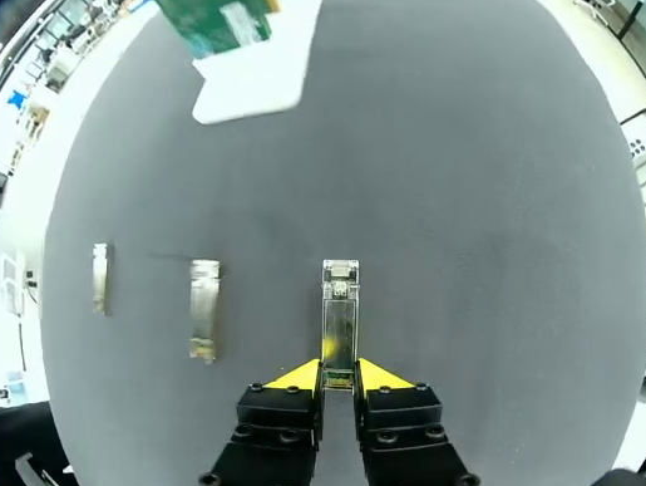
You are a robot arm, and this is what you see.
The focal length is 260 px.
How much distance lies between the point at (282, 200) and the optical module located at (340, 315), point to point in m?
Around 0.071 m.

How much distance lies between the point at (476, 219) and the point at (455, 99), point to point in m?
Around 0.084 m.

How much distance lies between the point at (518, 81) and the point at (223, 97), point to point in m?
Around 0.226 m.

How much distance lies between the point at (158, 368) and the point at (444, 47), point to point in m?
Around 0.315 m.

